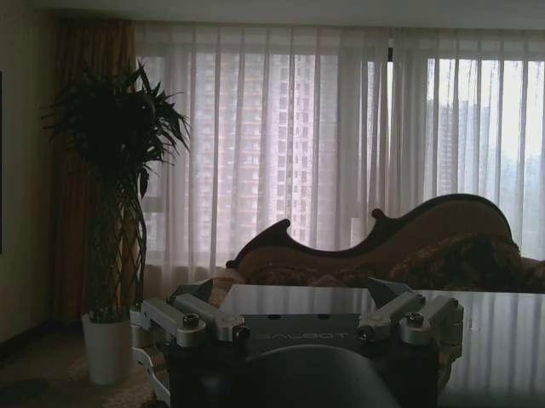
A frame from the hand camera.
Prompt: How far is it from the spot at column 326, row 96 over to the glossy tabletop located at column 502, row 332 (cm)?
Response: 229 centimetres

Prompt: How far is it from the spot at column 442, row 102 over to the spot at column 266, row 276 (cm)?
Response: 197 centimetres

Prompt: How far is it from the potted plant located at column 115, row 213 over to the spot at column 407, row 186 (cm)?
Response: 205 centimetres

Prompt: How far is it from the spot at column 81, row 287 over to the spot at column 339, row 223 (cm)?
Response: 195 centimetres

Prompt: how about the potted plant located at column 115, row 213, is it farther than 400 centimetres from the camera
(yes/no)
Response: no

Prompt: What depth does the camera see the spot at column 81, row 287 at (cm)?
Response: 241 centimetres

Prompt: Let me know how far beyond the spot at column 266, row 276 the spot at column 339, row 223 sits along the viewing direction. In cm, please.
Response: 84 centimetres

